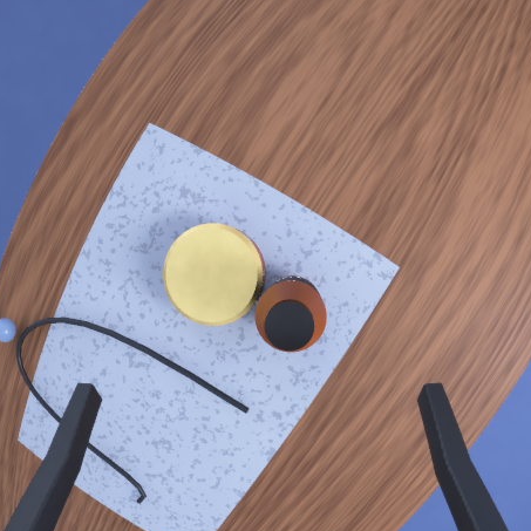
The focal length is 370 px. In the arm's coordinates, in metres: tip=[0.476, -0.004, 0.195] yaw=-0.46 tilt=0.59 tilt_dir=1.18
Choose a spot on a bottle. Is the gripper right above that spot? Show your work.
Bottle: pixel (291, 315)
Going straight down, the gripper lands at: (275, 329)
Error right in the image ≈ 0.009 m
Error up in the image ≈ 0.008 m
Image right, in the arm's axes = (cos(yaw), sin(yaw)) = (cos(-0.46), sin(-0.46)) = (0.896, -0.444)
Image up, in the arm's axes = (-sin(yaw), cos(yaw)) = (0.444, 0.896)
Move = error right * image right + error up * image up = 0.009 * (0.896, -0.444) + 0.008 * (0.444, 0.896) = (0.012, 0.003) m
Target = tip + move = (0.476, -0.004) + (0.012, 0.003) = (0.488, -0.001) m
Length of the move = sqrt(0.012^2 + 0.003^2) = 0.012 m
Lined up (within 0.02 m)? 0.012 < 0.02, so yes
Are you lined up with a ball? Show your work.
Ball: pixel (5, 329)
Going straight down, the gripper lands at: (275, 329)
Error right in the image ≈ -0.305 m
Error up in the image ≈ -0.022 m
Image right, in the arm's axes = (cos(yaw), sin(yaw)) = (cos(-0.46), sin(-0.46)) = (0.896, -0.444)
Image up, in the arm's axes = (-sin(yaw), cos(yaw)) = (0.444, 0.896)
Move = error right * image right + error up * image up = -0.305 * (0.896, -0.444) + (-0.022) * (0.444, 0.896) = (-0.283, 0.116) m
Target = tip + move = (0.476, -0.004) + (-0.283, 0.116) = (0.193, 0.112) m
Length of the move = sqrt((-0.283)^2 + 0.116^2) = 0.306 m
Lined up (within 0.02 m)? 0.306 >= 0.02, so no
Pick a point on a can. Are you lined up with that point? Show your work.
Can: pixel (213, 274)
Going straight down, the gripper lands at: (275, 329)
Error right in the image ≈ -0.055 m
Error up in the image ≈ 0.030 m
Image right, in the arm's axes = (cos(yaw), sin(yaw)) = (cos(-0.46), sin(-0.46)) = (0.896, -0.444)
Image up, in the arm's axes = (-sin(yaw), cos(yaw)) = (0.444, 0.896)
Move = error right * image right + error up * image up = -0.055 * (0.896, -0.444) + 0.030 * (0.444, 0.896) = (-0.036, 0.051) m
Target = tip + move = (0.476, -0.004) + (-0.036, 0.051) = (0.440, 0.047) m
Length of the move = sqrt((-0.036)^2 + 0.051^2) = 0.062 m
Lined up (within 0.02 m)? 0.062 >= 0.02, so no
